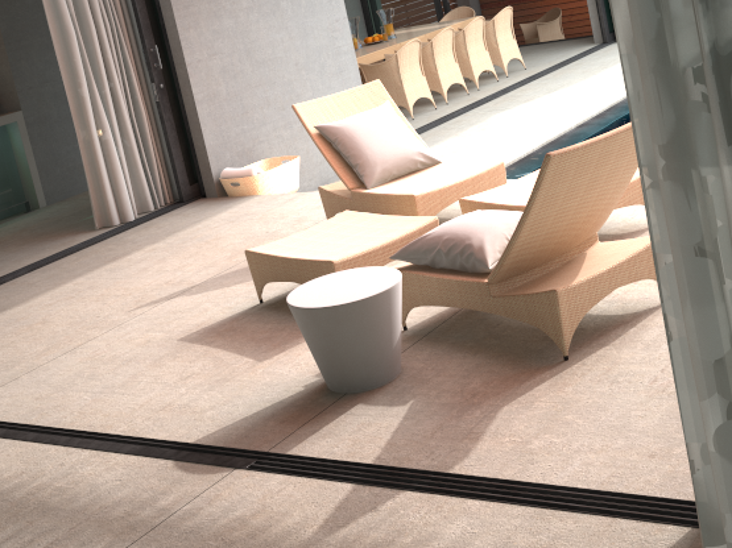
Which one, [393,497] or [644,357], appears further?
[644,357]

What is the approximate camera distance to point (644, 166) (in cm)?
269

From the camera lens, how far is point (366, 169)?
23.1 feet

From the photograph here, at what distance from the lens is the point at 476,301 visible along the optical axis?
4.81 meters

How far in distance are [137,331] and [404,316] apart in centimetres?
166

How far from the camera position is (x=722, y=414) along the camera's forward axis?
8.78ft

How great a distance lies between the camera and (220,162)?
9362mm

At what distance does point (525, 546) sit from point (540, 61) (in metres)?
12.7

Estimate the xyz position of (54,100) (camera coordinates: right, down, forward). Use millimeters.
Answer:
(-2882, -1600, 10683)

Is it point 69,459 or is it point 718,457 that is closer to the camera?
point 718,457

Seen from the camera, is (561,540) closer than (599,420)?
Yes

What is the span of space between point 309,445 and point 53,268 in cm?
434

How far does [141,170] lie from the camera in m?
9.13

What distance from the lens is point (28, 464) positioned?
4.68m

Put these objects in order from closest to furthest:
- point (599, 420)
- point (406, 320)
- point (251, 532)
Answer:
point (251, 532), point (599, 420), point (406, 320)

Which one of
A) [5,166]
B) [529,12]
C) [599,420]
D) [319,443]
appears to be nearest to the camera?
[599,420]

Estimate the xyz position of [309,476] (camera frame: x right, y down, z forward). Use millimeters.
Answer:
(-191, 674, 4049)

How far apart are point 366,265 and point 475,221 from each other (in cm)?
81

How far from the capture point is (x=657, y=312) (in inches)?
190

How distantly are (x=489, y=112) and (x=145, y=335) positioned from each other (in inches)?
276

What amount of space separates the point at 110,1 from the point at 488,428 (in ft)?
19.6

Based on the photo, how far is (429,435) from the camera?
4.17 metres

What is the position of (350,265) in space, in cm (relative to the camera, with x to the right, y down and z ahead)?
(-8, -4, 560)
